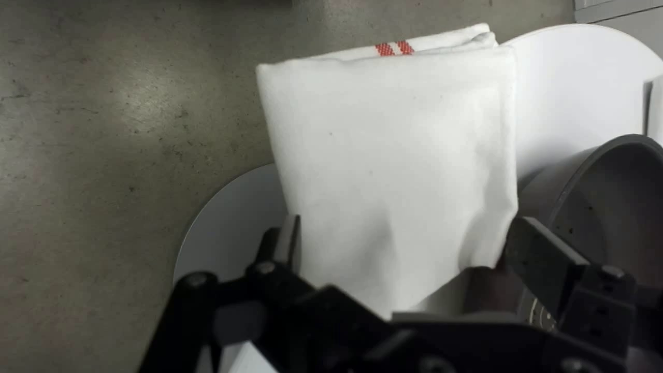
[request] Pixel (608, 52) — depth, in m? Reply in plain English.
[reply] The distance from the camera to pixel (608, 52) is 0.357 m.
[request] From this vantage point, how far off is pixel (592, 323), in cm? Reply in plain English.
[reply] The estimated depth of pixel (592, 323) from the camera is 8.9 cm.
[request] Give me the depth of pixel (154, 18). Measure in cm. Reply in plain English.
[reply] The distance between the lens and pixel (154, 18) is 81.4 cm.
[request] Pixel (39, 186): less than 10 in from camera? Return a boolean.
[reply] False
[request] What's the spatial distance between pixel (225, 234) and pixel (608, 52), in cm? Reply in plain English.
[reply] Pixel (608, 52) lies at a distance from pixel (225, 234) of about 81.3 cm.
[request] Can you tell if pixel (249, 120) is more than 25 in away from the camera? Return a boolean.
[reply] True
